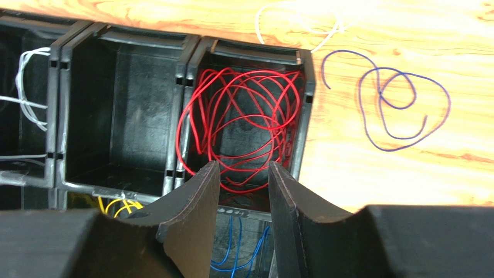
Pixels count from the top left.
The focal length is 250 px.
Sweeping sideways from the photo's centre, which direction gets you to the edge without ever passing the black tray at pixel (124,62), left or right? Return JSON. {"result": "right"}
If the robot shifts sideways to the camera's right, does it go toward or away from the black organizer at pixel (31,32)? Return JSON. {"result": "away from"}
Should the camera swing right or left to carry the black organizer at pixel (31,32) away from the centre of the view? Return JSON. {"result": "right"}
